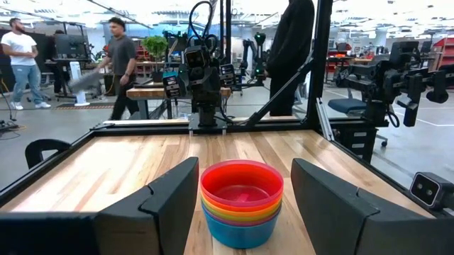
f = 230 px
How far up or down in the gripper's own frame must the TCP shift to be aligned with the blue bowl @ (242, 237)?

7.2 inches down.

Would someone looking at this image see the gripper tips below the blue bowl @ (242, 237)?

No.

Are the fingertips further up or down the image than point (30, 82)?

Down.

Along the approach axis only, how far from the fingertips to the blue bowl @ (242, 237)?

5.5 inches.

